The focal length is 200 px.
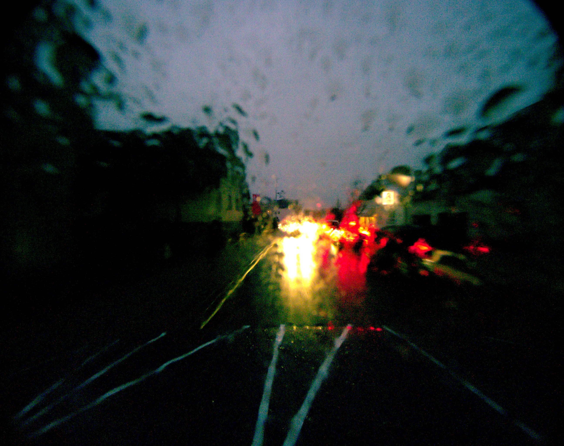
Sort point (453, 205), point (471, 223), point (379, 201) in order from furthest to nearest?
point (379, 201) → point (453, 205) → point (471, 223)

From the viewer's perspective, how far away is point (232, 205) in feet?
54.7

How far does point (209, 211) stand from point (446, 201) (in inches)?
645

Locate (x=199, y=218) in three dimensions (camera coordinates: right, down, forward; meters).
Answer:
(-5.15, -0.40, 12.18)

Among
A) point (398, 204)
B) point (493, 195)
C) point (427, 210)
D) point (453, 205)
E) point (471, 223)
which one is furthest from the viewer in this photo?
point (398, 204)

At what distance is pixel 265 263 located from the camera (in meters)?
8.13

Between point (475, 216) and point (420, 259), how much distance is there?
36.8 ft

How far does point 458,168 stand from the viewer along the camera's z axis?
49.3ft

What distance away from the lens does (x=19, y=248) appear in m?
4.60

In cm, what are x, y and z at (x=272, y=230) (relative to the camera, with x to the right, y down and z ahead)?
(-156, 75, 2779)

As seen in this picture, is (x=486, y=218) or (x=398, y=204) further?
(x=398, y=204)

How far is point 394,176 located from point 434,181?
3206 cm

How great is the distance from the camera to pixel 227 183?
15.5m

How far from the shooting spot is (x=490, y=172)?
11.9 m

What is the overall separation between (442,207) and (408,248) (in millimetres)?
12623

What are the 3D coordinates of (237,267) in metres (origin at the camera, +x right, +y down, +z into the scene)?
(-1.67, 1.54, 7.24)

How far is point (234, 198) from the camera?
1696cm

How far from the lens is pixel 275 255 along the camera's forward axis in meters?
10.1

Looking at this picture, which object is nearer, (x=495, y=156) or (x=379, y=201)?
(x=495, y=156)

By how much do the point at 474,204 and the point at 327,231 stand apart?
1067cm

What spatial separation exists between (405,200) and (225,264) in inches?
692

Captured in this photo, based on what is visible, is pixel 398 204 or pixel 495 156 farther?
pixel 398 204

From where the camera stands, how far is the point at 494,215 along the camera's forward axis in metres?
11.0
